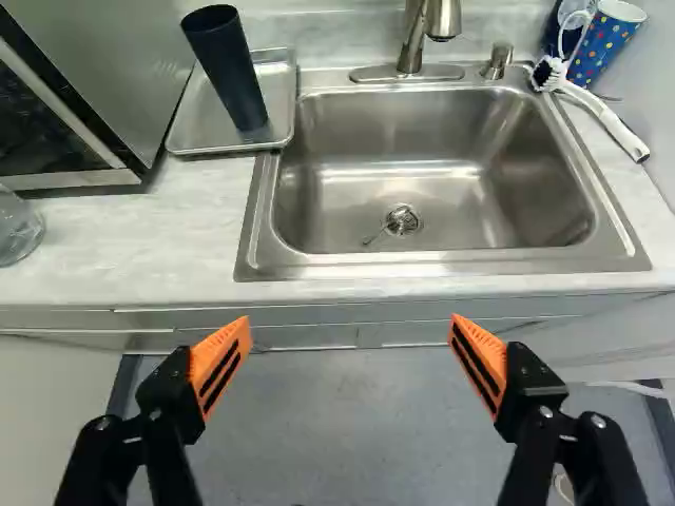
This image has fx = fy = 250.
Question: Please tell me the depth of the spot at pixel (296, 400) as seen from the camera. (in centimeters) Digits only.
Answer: 104.9

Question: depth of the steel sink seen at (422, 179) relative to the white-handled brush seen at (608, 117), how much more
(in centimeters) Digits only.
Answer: 23.1

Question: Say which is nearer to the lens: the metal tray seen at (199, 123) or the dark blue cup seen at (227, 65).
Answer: dark blue cup

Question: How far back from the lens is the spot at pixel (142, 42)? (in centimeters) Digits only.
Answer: 40.8

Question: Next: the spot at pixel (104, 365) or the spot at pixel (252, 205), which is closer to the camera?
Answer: spot at pixel (252, 205)

